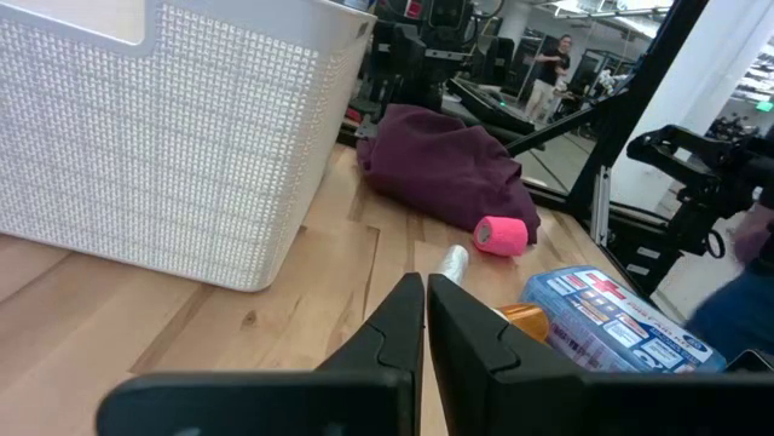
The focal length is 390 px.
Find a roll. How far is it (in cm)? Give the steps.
Location: (501, 235)
Edges: (474, 236), (527, 236)
Size in pixels = 527 - 474 = 53 px
True size ≈ 6.7 cm
Depth = focal length × true size / size in pixels = 390 × 6.7 / 53 = 49.3 cm
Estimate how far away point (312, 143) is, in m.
0.25
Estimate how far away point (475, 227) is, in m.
0.53
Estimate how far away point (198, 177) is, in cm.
24.9
